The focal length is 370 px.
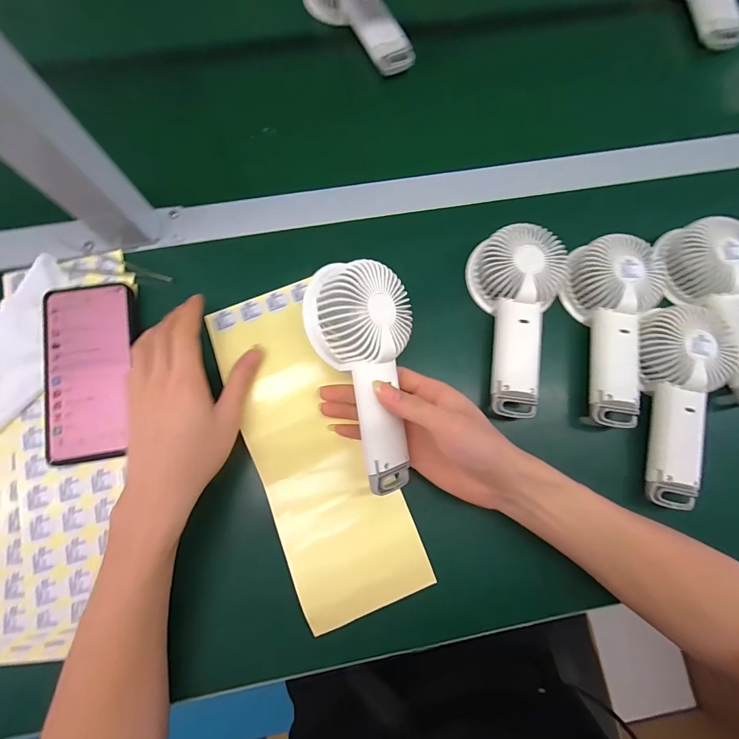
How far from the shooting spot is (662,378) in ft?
1.087

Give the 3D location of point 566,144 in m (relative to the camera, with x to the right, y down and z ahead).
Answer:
(0.330, -0.378, 0.614)

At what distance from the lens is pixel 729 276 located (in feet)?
1.105

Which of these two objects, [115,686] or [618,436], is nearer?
[115,686]

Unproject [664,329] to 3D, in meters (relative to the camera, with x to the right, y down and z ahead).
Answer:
(0.261, -0.036, 0.324)

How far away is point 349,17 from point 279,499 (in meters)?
0.528

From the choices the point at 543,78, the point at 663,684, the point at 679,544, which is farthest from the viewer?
the point at 543,78

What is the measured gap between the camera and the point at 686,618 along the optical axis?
10.18 inches

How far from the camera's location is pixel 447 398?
0.289 meters

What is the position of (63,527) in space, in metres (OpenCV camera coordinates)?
(-0.258, 0.133, 0.308)

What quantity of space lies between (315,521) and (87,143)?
0.351 m

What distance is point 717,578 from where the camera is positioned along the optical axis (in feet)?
0.857

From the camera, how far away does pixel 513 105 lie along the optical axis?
2.102 ft

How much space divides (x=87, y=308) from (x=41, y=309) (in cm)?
4.3

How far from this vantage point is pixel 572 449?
13.68 inches

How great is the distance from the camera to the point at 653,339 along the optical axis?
1.090 feet

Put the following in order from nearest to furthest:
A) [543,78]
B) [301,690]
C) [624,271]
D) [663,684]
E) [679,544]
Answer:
[679,544] < [624,271] < [301,690] < [663,684] < [543,78]

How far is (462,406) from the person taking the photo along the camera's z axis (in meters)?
0.280

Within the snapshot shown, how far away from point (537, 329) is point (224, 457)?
0.288 m

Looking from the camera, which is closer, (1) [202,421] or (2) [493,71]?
(1) [202,421]

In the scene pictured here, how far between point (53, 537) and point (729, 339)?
61.2 centimetres

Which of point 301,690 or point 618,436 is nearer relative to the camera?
point 618,436

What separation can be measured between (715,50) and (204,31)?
0.761 meters
